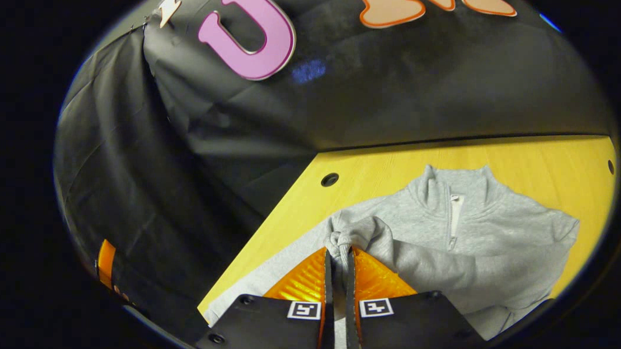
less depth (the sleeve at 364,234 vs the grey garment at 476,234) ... sleeve
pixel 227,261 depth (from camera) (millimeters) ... 888
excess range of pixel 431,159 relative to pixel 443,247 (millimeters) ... 159
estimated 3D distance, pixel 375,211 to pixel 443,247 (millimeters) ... 156
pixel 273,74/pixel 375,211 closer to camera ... pixel 375,211
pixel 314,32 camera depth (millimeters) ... 281
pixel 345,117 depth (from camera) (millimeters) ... 438
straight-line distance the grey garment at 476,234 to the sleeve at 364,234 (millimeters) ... 207
